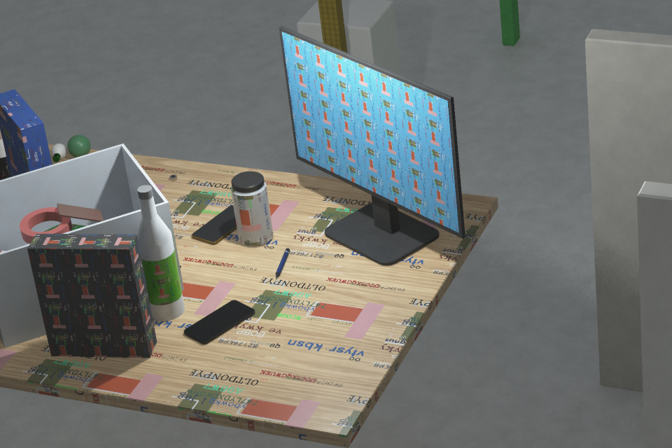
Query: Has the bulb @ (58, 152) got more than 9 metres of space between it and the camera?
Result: nope
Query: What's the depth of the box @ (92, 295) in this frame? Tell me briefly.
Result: 3.93 metres from the camera.
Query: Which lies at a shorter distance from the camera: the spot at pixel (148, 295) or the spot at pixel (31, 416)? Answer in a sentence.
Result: The spot at pixel (148, 295) is closer.
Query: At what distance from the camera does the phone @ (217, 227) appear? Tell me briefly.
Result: Approximately 4.38 metres.
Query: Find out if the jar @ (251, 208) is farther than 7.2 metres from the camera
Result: nope
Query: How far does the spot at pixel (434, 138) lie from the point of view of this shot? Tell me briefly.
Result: 3.99 metres from the camera.
